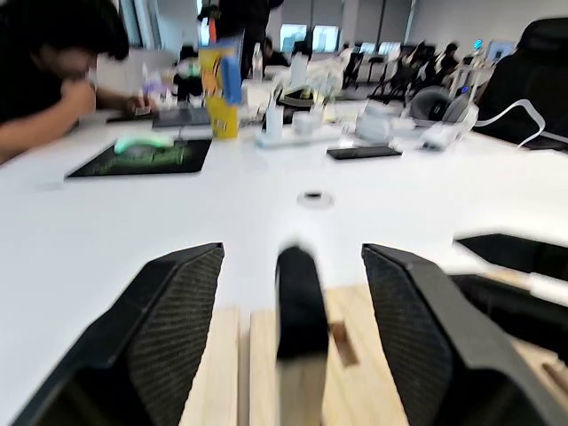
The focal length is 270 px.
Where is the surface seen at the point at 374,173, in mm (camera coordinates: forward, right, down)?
(521, 164, -116)

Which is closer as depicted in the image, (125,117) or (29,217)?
(29,217)

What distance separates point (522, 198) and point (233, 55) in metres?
0.647

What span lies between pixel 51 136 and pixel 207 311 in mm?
877

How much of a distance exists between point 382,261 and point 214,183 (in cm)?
43.7

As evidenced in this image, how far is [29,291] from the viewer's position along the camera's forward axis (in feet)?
0.820

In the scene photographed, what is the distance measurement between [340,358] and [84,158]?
26.56 inches

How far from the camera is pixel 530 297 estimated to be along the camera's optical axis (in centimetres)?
12.7

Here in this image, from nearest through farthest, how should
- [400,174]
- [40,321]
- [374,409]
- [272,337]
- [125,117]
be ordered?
[374,409] < [272,337] < [40,321] < [400,174] < [125,117]

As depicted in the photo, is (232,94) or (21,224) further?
(232,94)

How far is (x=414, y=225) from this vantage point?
0.355 meters

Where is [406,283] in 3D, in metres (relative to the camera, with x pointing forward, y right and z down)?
(0.068, 0.029, 0.013)

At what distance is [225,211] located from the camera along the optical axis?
38.7cm

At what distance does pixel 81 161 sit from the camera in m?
0.567

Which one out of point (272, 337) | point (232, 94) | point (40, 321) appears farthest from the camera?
point (232, 94)

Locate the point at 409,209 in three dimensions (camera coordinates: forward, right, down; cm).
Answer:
(39.7, 17.7, -3.6)

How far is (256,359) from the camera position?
174 millimetres

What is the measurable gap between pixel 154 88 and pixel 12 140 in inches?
29.98

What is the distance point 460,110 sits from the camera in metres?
0.686

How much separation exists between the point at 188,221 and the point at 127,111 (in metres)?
0.882

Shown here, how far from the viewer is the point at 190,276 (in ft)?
0.249

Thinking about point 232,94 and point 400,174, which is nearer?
point 400,174

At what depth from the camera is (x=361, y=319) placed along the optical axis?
0.198 m
